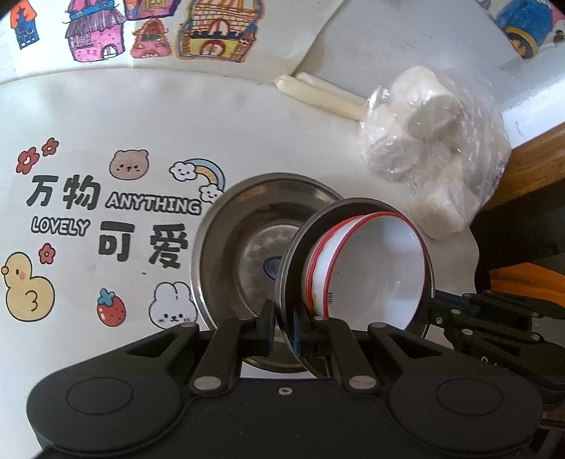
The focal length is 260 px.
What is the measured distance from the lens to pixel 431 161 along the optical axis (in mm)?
261

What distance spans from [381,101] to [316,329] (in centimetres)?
24.8

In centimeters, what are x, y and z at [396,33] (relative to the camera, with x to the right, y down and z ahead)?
(12.1, -22.7, 19.9)

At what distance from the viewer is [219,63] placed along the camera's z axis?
24.1 centimetres

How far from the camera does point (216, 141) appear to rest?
23.9 centimetres

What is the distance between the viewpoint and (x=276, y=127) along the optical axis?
26.8 cm

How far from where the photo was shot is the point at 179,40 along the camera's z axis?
20.0cm

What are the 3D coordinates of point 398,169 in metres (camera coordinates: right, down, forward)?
(0.136, -0.087, 0.287)

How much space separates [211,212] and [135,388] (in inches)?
6.11

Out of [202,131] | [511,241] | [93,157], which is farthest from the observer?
[511,241]

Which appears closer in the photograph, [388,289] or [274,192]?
[388,289]

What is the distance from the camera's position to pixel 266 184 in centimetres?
21.5

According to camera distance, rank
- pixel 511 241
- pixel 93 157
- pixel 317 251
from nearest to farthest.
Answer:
pixel 317 251, pixel 93 157, pixel 511 241

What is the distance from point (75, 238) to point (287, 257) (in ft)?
0.59

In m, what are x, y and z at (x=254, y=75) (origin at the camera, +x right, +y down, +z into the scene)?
(-0.036, -0.195, 0.262)

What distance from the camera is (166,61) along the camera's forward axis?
0.735 ft

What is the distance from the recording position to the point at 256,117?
0.26 meters

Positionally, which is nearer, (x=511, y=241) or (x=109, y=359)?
(x=109, y=359)

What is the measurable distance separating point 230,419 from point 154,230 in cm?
18.9

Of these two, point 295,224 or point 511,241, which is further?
point 511,241

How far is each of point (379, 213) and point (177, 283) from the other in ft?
0.52

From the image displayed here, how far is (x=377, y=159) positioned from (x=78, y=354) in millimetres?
354

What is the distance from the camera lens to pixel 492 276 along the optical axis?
0.51 metres
